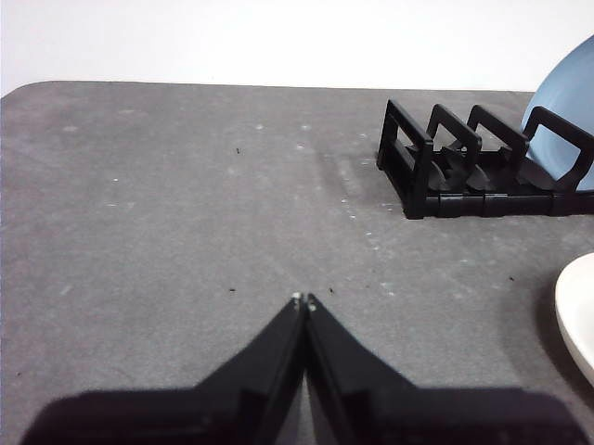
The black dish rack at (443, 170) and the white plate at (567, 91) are 19 centimeters apart.
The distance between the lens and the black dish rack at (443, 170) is 44 centimeters.
